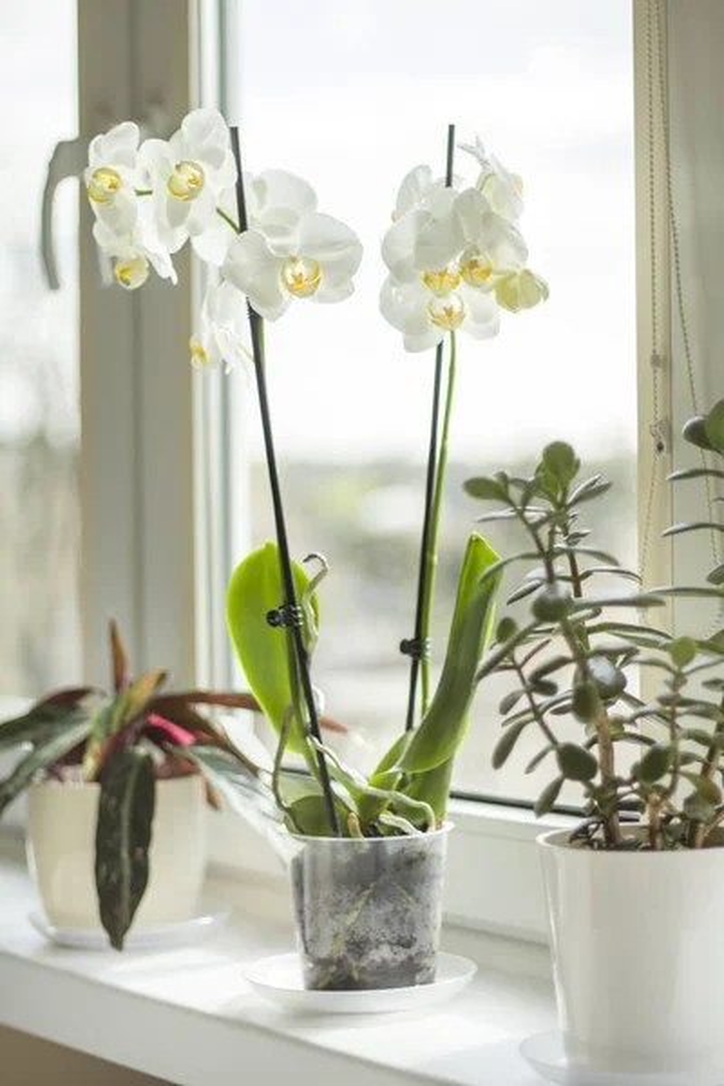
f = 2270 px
Prompt: Can I get the width of the transparent plastic pot at 368,909? Use m.
Response: Around 0.12 m, I'd say.

Prompt: Depth reading at the orchid stem at 281,513? Use m.
Response: 1.65 m from the camera.

Prompt: How wide is the white ceramic pot at 78,851, so I know how far to open the claw? Use m.
Response: Just about 0.15 m.

Prompt: What's the end-to-end length of the orchid plant at 259,285? Use m.
Response: It's about 0.53 m long.

